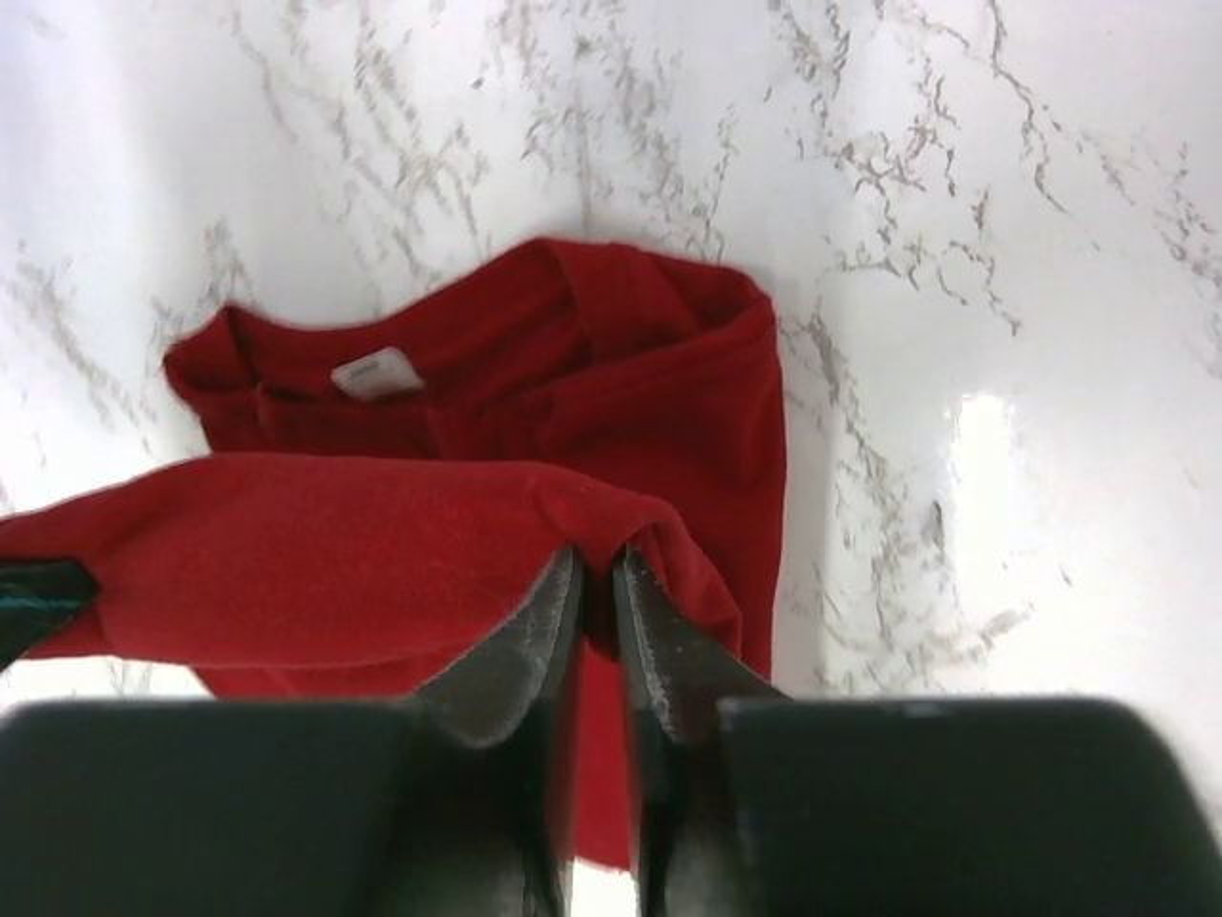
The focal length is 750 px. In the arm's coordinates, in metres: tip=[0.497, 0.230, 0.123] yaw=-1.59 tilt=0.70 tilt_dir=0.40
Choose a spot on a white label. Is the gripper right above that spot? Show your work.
White label: at (384, 373)
Spot straight below the gripper: (597, 564)
Gap right in the picture ≈ -0.111 m
Gap up in the picture ≈ 0.024 m
Picture right, in the arm's axes = (cos(yaw), sin(yaw)) = (cos(-1.59), sin(-1.59)) = (-0.019, -1.000)
Picture up, in the arm's axes = (-sin(yaw), cos(yaw)) = (1.000, -0.019)
Move = gap right * picture right + gap up * picture up = -0.111 * (-0.019, -1.000) + 0.024 * (1.000, -0.019) = (0.026, 0.111) m
Goal = tip + move = (0.497, 0.230) + (0.026, 0.111) = (0.523, 0.341) m
Distance to move = sqrt(0.026^2 + 0.111^2) = 0.114 m
Lined up (within 0.02 m)? 0.114 >= 0.02, so no
